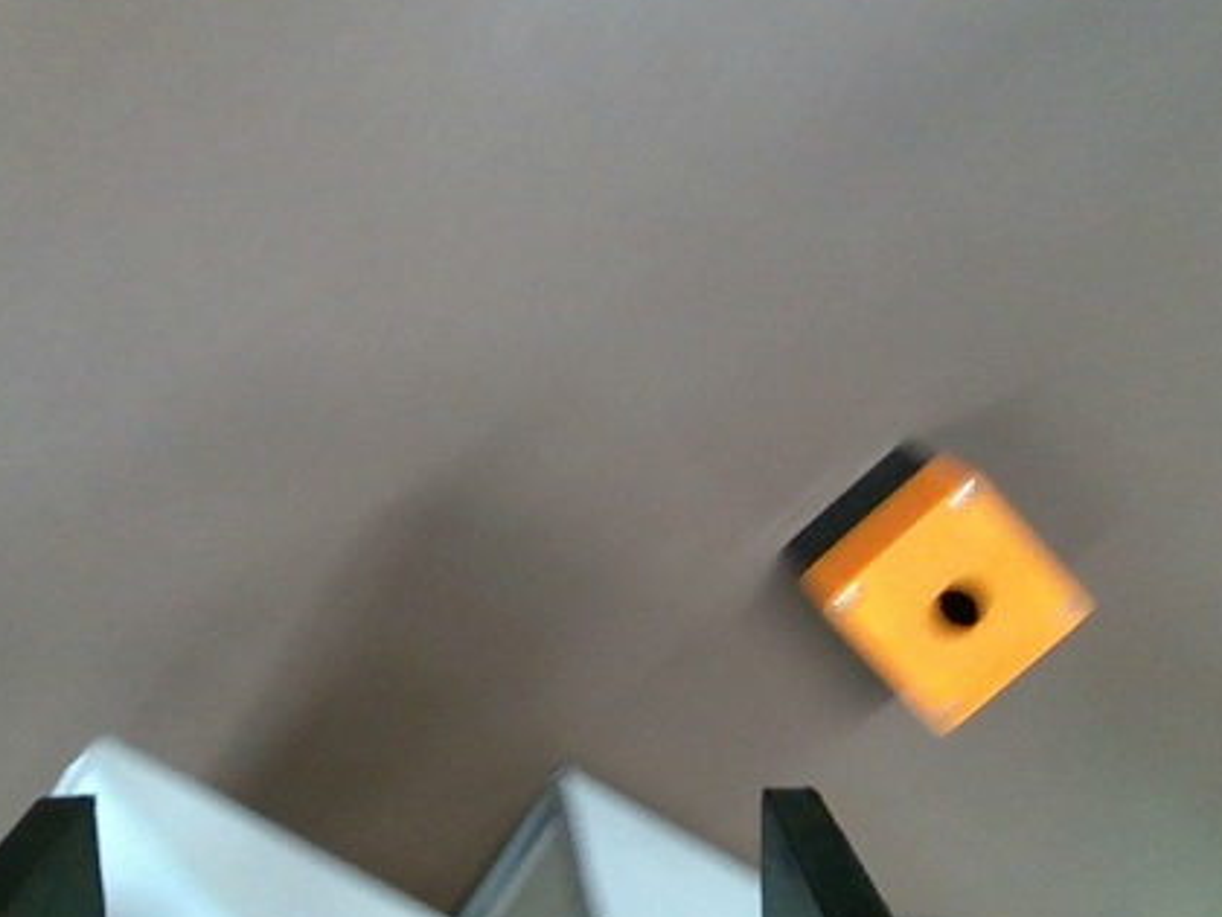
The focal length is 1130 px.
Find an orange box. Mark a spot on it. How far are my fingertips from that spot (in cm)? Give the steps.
Where the fingertips would meet: at (430, 813), depth ~ 16.4 cm
Orange box: at (926, 572), depth ~ 43.2 cm
Forward = object depth - fingertip depth = 43.2 - 16.4 = 26.8 cm
Right of the fingertips ~ 17.3 cm
Down from the fingertips ~ 0.5 cm
Straight-line distance = sqrt(forward**2 + right**2 + down**2) = sqrt(26.8**2 + 17.3**2 + 0.5**2) = 31.9 cm
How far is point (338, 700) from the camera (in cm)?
49.8
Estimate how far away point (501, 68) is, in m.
0.444
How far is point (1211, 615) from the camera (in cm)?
50.8
